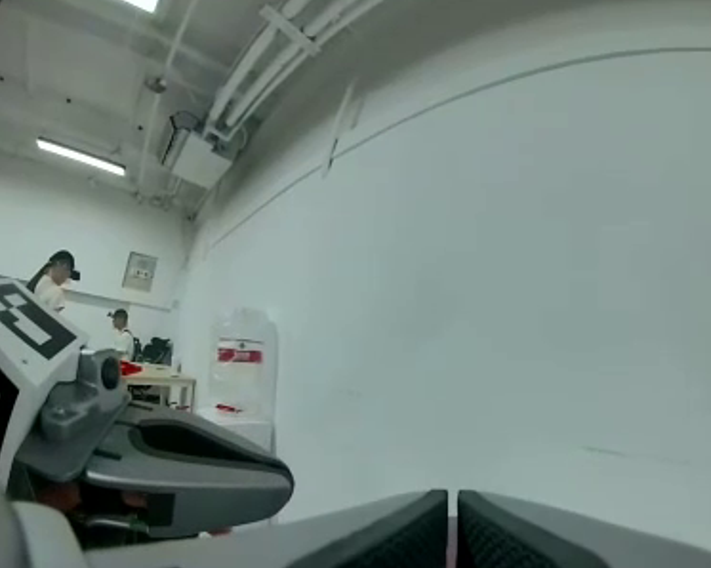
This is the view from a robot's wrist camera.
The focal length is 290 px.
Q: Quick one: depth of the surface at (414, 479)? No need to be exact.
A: It's roughly 64 centimeters from the lens.
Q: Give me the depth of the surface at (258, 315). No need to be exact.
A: It's roughly 146 centimeters from the lens.
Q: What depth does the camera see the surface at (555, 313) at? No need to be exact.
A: Roughly 51 centimeters from the viewpoint.
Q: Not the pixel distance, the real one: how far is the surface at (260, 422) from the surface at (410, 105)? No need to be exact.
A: That's roughly 156 centimeters.
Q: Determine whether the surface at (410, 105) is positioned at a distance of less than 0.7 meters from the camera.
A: No
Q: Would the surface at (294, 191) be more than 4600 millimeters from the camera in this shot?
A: No
